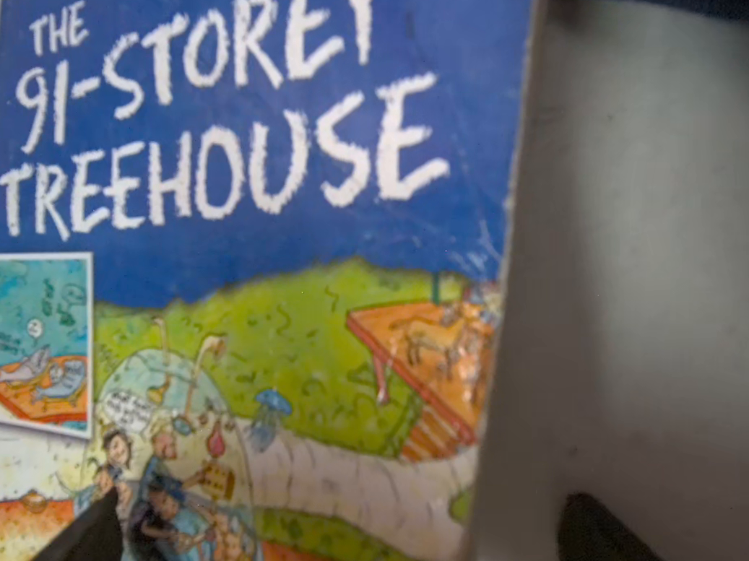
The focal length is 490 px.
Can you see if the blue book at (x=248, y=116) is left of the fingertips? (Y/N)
Y.
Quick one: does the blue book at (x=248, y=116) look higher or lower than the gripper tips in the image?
Higher.
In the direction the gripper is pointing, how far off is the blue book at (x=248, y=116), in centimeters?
2.5 cm.
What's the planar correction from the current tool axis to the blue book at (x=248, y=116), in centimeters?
1.9 cm to the left, 6.9 cm up.
